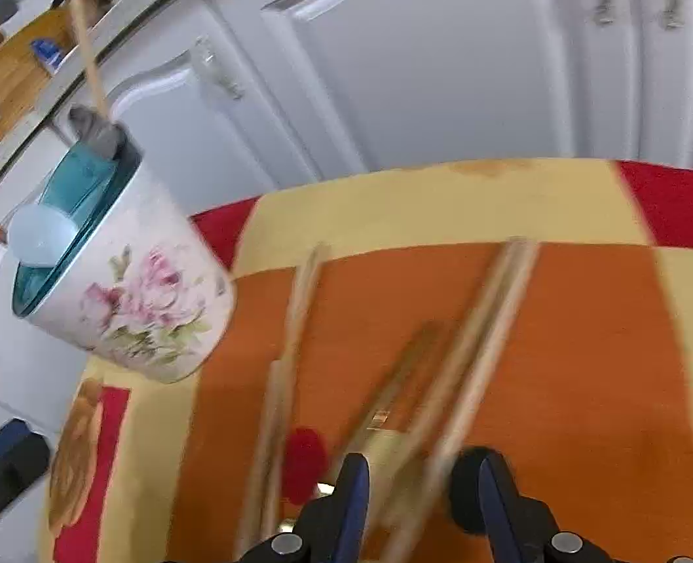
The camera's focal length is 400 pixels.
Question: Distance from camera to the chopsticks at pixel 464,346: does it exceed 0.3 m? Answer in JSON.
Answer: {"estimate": false}

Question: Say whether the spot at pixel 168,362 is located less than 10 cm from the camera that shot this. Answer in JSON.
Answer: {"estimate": false}

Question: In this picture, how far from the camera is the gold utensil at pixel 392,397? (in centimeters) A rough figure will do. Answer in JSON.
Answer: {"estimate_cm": 17}

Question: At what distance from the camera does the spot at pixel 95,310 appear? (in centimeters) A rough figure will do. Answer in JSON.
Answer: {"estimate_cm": 18}

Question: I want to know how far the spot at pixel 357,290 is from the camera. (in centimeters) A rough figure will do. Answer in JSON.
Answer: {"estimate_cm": 22}

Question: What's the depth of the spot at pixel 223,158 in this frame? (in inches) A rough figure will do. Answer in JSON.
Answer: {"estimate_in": 24}

